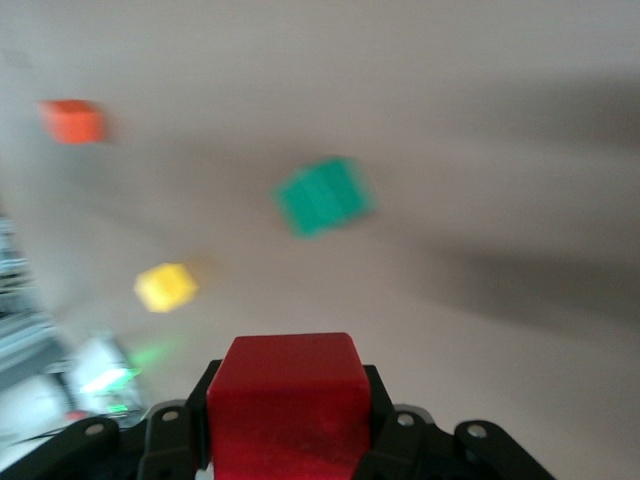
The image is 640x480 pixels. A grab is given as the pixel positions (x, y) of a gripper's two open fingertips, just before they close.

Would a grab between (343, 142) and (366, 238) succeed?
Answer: No

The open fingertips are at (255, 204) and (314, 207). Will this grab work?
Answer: No

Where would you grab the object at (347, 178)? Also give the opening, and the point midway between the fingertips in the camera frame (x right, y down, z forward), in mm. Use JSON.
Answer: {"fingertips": [[310, 149], [333, 238]], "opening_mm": 79, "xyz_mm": [0, -39, 331]}

